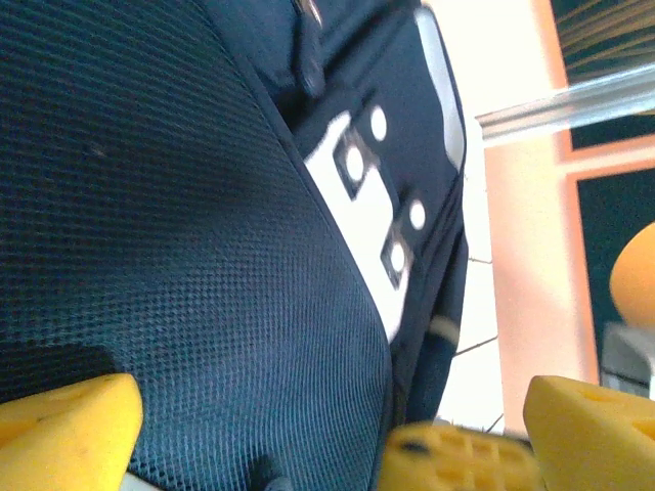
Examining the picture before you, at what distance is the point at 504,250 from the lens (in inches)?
23.86

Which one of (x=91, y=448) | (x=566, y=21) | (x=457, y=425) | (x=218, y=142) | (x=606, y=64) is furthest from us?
(x=606, y=64)

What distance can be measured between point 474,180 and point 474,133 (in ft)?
0.243

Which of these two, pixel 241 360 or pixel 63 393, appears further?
pixel 241 360

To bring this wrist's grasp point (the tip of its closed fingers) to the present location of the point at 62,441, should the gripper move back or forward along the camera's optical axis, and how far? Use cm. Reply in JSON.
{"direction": "back", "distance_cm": 2.6}

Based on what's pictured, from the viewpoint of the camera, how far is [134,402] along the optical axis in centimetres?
9.1

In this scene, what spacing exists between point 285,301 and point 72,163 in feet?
0.233

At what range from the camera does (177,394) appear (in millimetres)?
101

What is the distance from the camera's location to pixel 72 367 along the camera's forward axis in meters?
0.083

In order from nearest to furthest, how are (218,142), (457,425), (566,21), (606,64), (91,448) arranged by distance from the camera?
(91,448) → (218,142) → (457,425) → (566,21) → (606,64)

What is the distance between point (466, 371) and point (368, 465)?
0.295 m

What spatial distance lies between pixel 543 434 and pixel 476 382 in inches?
15.57

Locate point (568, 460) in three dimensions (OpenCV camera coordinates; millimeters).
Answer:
(48, 42, 79)

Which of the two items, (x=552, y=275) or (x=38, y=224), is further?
(x=552, y=275)

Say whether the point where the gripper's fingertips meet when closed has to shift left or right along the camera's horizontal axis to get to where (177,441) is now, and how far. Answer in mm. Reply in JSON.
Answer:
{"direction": "left", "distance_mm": 39}

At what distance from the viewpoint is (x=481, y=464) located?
15.8 cm

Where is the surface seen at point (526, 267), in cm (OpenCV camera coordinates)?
(29.3, 2.9, 58.8)

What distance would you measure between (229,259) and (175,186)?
25 mm

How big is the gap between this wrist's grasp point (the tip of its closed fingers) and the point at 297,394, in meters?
0.047

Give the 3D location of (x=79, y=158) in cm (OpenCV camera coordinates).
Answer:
(-5.2, -1.9, 8.5)

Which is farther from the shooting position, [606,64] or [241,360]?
[606,64]

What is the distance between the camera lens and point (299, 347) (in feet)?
0.450

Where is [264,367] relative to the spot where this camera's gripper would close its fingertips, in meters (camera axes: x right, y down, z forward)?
(-0.020, 0.003, 0.031)

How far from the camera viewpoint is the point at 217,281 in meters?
0.110

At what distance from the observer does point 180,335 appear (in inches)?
4.00

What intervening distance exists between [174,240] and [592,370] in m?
0.606

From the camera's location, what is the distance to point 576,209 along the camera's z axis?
22.14 inches
